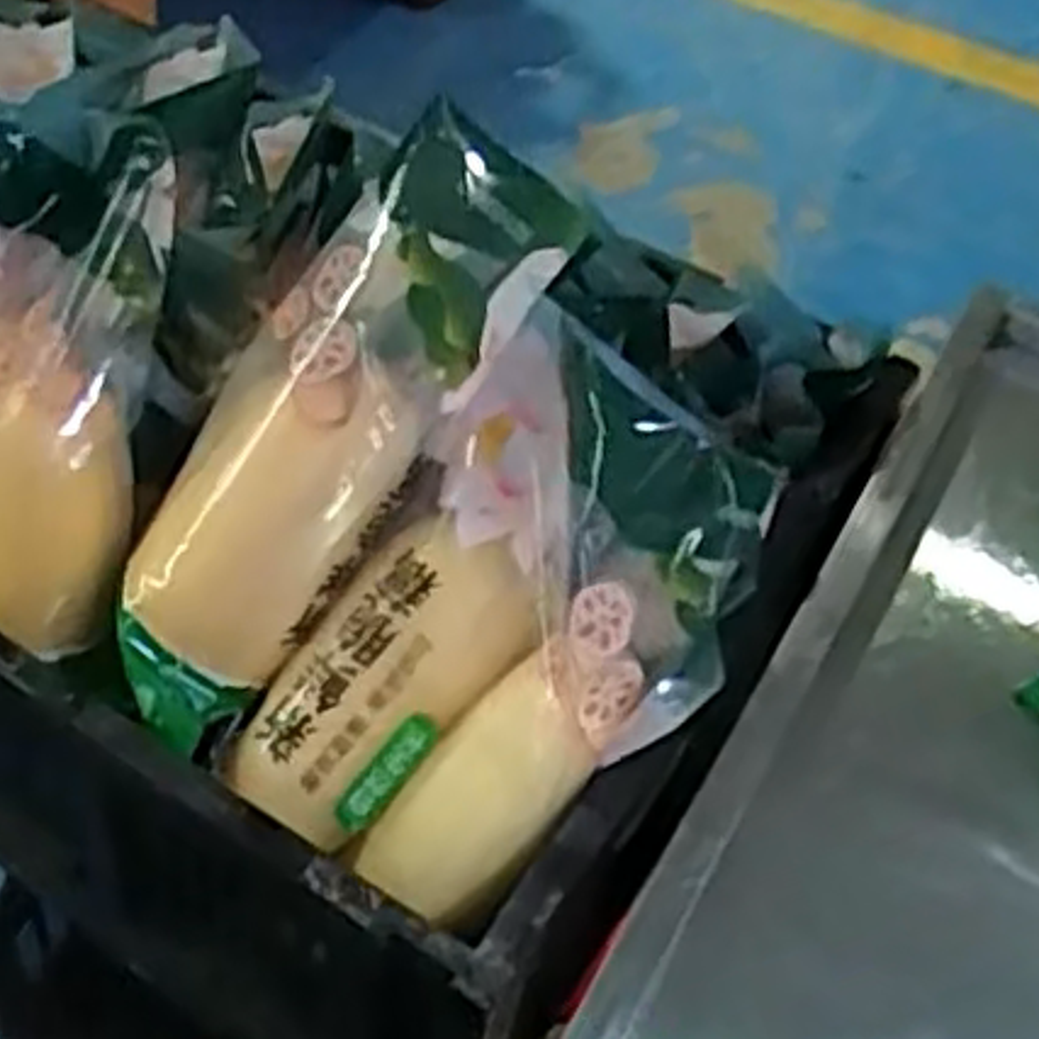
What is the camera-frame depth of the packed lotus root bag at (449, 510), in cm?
56.4
